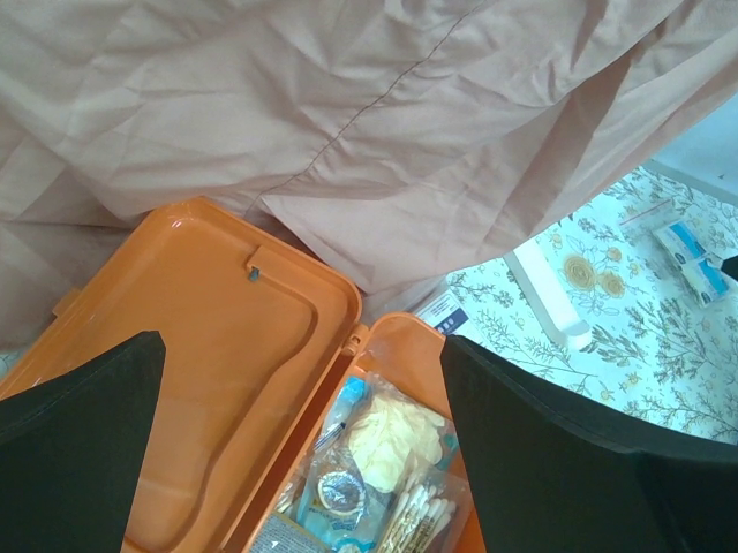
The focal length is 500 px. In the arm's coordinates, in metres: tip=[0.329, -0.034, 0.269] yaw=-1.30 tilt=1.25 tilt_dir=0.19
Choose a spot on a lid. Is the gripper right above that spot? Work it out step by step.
Lid: pixel (249, 308)
Where the gripper would land: (241, 409)
Error right in the image ≈ 0.002 m
Error up in the image ≈ 0.067 m
Image right, in the arm's axes = (cos(yaw), sin(yaw)) = (cos(-1.30), sin(-1.30)) = (0.267, -0.964)
Image up, in the arm's axes = (-sin(yaw), cos(yaw)) = (0.964, 0.267)
Move = error right × image right + error up × image up = 0.002 × (0.267, -0.964) + 0.067 × (0.964, 0.267) = (0.065, 0.016) m
Target = tip + move = (0.329, -0.034) + (0.065, 0.016) = (0.394, -0.018) m
Distance to move = √(0.065² + 0.016²) = 0.067 m
Lined up (within 0.02 m)? 0.067 ≥ 0.02, so no
